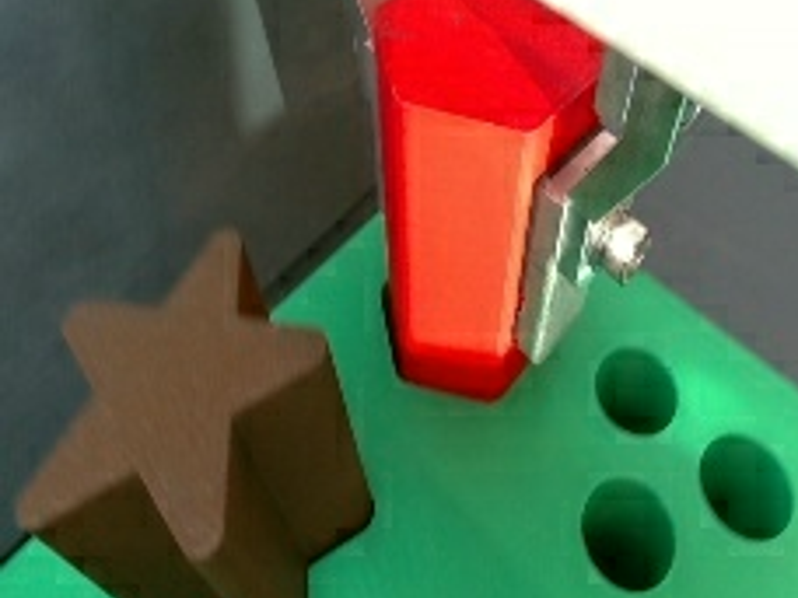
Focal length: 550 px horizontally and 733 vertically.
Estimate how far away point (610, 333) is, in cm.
16.1
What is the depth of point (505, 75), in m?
0.12
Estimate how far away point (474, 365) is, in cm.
14.8
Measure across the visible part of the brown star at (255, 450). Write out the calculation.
Real span: about 5.6 cm
Edge pixels: (86, 407), (361, 477)
Span in the image = sqrt((361 - 86)^2 + (477 - 407)^2) = 284 px
